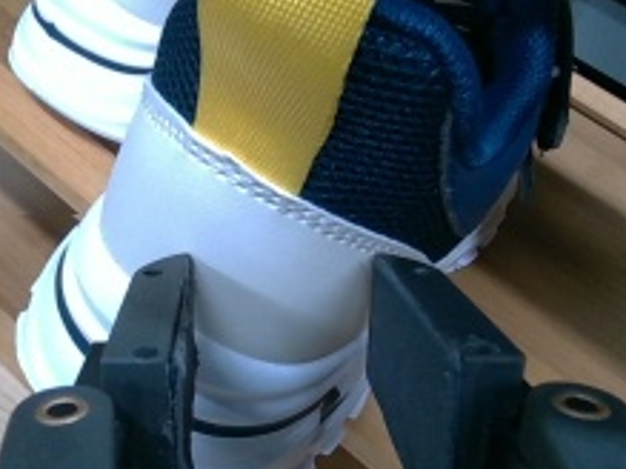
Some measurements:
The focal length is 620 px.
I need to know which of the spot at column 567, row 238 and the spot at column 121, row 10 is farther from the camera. the spot at column 567, row 238
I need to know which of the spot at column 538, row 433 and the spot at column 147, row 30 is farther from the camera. the spot at column 147, row 30
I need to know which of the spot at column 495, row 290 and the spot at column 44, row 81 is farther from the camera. the spot at column 495, row 290
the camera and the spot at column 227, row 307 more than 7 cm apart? yes
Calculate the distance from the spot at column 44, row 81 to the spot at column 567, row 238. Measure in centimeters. 18.6 cm
